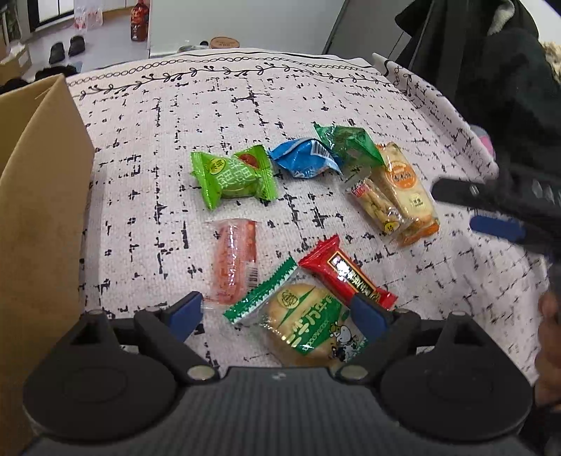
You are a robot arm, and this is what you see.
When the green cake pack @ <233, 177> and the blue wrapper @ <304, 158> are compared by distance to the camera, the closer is the green cake pack.
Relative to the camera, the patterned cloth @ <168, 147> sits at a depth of 198mm.
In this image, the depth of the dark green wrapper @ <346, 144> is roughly 191mm.
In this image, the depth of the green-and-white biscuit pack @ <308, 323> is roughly 134mm.
